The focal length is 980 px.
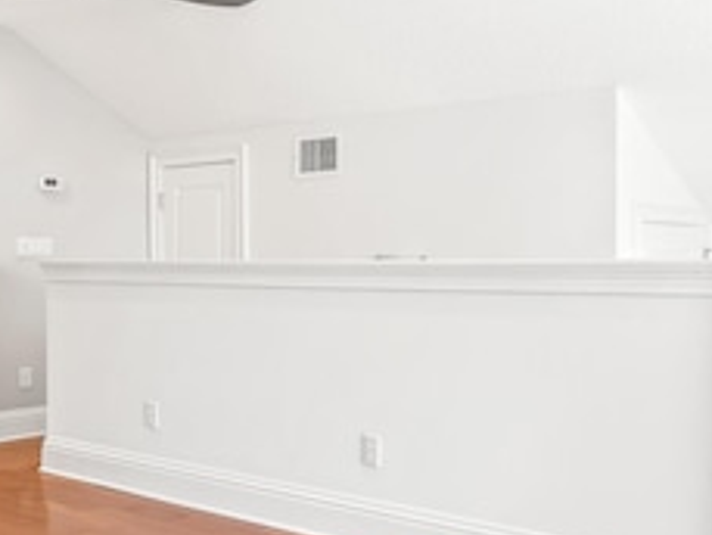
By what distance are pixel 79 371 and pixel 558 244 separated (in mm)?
2422

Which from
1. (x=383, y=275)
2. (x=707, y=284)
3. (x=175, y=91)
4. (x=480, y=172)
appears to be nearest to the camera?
(x=707, y=284)

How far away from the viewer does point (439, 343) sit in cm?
345

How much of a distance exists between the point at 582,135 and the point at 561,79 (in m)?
0.30

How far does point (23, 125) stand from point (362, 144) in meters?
2.09

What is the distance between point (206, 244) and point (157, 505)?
2519mm

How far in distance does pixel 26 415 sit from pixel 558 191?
3526mm

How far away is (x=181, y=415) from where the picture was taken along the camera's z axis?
14.7 feet

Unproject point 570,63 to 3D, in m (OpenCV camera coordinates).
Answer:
(1.04, -0.98, 4.58)

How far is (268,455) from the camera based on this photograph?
4.09 m

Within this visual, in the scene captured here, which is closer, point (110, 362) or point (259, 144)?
point (110, 362)

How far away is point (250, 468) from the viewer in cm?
416

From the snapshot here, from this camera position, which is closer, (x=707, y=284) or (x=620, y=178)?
(x=707, y=284)

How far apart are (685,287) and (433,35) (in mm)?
2401

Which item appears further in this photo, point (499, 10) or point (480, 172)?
point (480, 172)

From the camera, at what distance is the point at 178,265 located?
4.41m

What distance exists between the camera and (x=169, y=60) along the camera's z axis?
5.98 meters

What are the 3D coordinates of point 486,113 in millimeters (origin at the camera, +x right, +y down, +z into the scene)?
(710, -822, 5147)

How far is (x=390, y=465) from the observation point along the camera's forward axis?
3630 millimetres

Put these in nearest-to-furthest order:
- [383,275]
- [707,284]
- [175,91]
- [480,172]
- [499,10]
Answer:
[707,284] < [383,275] < [499,10] < [480,172] < [175,91]

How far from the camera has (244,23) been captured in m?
5.35

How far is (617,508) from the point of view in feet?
9.79

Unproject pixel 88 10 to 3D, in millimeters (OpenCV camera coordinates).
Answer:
(-1447, -1439, 5741)
